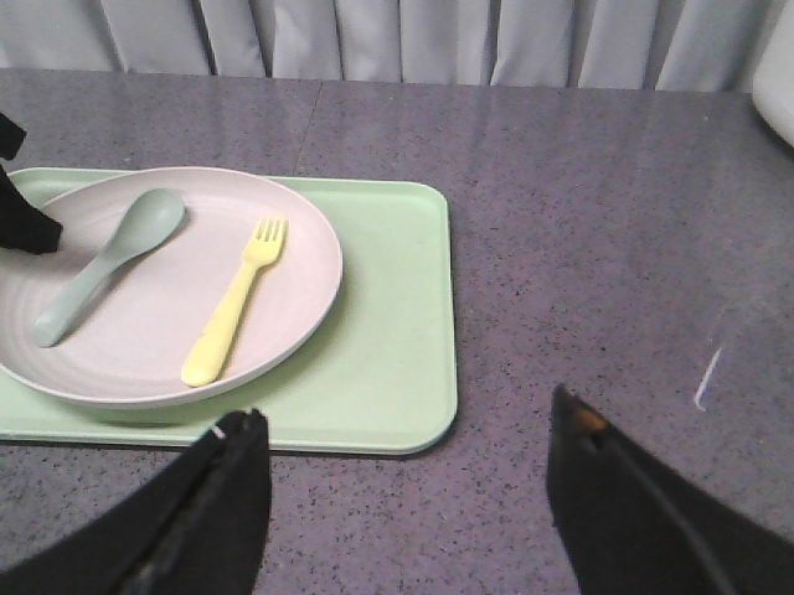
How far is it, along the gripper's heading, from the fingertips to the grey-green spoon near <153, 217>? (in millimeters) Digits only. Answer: 369
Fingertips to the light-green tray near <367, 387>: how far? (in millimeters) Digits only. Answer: 249
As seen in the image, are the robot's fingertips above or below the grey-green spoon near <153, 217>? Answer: below
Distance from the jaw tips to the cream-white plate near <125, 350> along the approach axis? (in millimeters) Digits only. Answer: 243
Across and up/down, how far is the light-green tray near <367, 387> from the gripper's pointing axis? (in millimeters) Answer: left: 20, down: 114
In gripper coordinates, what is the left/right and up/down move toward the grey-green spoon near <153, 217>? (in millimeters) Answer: left: 193, down: 50
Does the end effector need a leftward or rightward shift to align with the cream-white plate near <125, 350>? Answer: left
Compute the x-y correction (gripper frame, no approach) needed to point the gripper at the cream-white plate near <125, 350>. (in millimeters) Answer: left: 171, down: 102
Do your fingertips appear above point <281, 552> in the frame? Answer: yes
